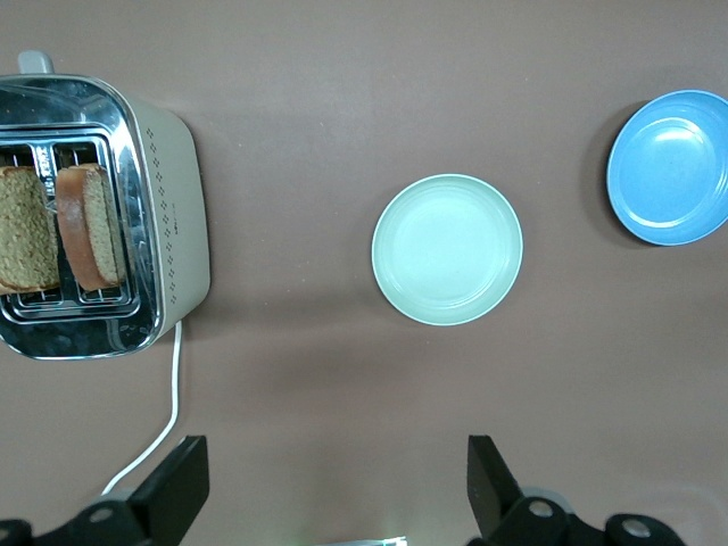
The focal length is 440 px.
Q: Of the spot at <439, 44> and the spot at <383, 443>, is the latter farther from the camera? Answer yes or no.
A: yes
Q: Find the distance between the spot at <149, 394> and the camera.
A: I'd say 602mm.
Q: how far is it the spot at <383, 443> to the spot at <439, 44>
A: That's roughly 543mm.
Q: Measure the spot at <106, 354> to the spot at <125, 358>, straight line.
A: 203mm or so.
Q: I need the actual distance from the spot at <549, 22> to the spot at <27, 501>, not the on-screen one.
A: Around 954mm.
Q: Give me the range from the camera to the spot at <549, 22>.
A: Roughly 548mm.
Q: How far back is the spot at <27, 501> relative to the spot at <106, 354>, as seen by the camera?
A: Around 210mm deeper.
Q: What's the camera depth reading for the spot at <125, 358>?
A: 590mm from the camera.
